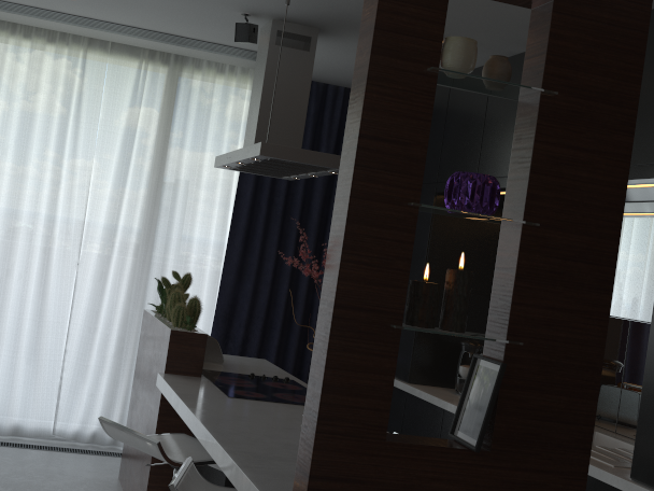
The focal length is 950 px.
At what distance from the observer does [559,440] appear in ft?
7.94

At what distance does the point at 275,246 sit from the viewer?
624 centimetres

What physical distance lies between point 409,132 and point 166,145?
3.98 metres

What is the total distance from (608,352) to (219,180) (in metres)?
2.67

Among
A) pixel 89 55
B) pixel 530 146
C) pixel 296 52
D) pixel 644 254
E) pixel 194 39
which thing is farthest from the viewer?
pixel 89 55

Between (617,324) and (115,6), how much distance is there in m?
3.05

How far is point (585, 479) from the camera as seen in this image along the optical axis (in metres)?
2.44

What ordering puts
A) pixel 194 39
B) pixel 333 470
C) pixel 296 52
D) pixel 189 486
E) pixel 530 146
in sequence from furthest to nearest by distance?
pixel 194 39 → pixel 296 52 → pixel 189 486 → pixel 530 146 → pixel 333 470

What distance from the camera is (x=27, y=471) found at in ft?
16.9

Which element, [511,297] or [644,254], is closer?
[511,297]

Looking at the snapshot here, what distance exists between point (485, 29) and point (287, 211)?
88.6 inches

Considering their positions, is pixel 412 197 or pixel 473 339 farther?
pixel 473 339

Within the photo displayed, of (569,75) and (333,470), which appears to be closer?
(333,470)

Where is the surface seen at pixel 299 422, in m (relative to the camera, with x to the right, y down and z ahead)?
(-0.11, 0.67, 3.63)

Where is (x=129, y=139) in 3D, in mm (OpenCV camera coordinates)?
(-1254, -674, 5949)

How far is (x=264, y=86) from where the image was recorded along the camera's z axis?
4.76 m

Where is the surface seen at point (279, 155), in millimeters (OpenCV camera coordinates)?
(-213, -399, 4203)

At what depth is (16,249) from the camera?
19.1 ft

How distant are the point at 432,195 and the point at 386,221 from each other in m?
3.33

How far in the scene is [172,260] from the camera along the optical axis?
6.15 m

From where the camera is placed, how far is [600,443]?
4.63 metres

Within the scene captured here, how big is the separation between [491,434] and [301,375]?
4.05 m

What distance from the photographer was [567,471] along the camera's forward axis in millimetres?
2428
